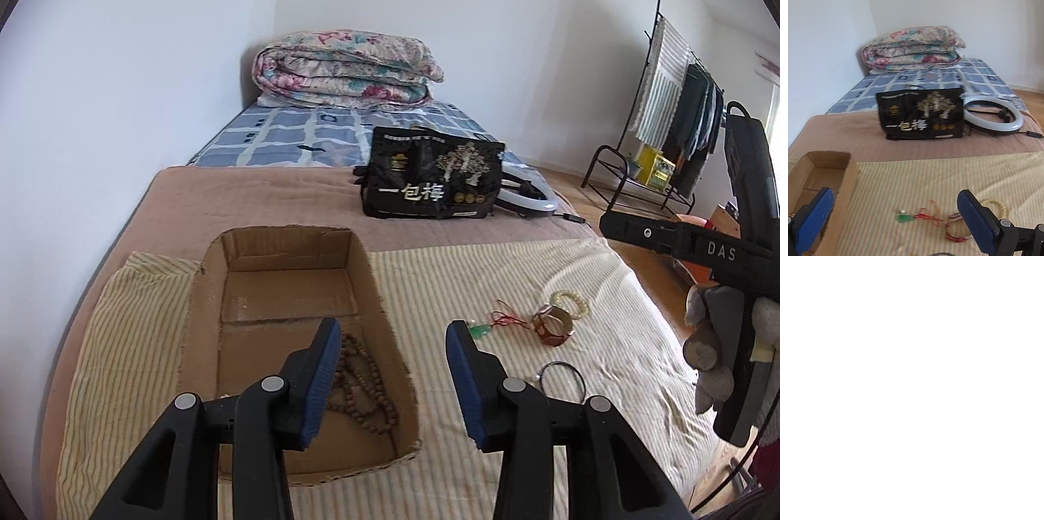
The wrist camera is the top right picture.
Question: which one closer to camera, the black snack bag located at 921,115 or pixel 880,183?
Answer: pixel 880,183

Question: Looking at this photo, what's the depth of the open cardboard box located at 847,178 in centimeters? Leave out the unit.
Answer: 29.0

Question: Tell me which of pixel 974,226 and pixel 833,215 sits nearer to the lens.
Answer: pixel 974,226

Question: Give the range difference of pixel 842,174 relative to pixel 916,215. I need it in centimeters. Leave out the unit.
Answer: 9.3

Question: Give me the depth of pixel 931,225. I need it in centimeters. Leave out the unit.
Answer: 24.5

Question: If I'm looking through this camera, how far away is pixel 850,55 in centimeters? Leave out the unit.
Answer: 94.8

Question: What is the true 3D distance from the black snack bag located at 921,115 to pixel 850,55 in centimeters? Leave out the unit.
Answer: 86.2

